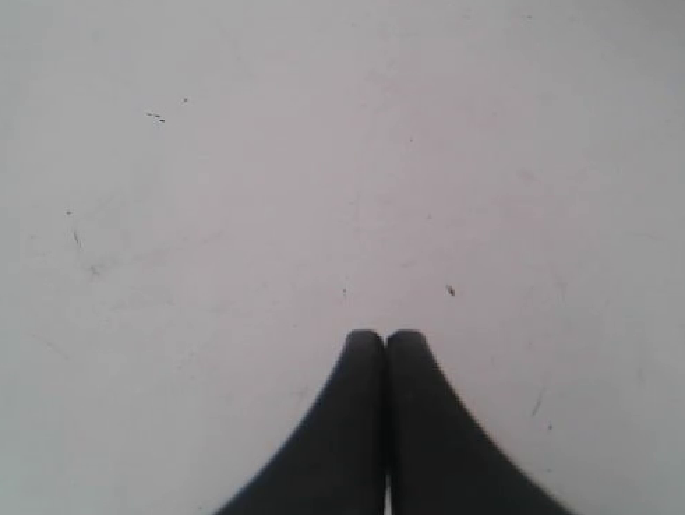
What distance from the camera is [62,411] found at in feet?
0.776

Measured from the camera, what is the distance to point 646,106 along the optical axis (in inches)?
14.28

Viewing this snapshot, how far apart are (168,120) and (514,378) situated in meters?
0.195

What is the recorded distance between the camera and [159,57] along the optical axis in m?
0.350

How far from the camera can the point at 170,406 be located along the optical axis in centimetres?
24.1

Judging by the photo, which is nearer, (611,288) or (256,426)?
(256,426)

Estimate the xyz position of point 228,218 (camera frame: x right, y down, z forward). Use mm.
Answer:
(-49, -17, 295)

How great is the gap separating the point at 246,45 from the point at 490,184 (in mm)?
151

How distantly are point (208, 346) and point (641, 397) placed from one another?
6.43 inches

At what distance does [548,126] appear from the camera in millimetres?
348

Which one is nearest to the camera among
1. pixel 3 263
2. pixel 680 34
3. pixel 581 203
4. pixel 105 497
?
pixel 105 497

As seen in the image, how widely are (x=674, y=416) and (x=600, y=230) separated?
88 millimetres

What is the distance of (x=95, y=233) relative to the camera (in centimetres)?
28.4

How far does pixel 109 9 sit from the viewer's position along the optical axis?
1.212ft

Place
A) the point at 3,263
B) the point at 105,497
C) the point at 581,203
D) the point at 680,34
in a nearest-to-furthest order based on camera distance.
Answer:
the point at 105,497 < the point at 3,263 < the point at 581,203 < the point at 680,34

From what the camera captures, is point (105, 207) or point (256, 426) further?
point (105, 207)

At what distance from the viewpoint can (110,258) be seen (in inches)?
10.88

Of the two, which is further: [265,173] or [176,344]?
[265,173]

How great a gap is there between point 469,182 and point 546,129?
0.060 meters

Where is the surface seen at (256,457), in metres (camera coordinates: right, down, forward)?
(-0.028, 0.065, 0.233)

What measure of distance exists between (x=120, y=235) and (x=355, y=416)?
0.218 meters

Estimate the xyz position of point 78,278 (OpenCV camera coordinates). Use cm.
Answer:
(-10.0, 0.7, 27.0)

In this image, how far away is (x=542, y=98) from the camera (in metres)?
0.359
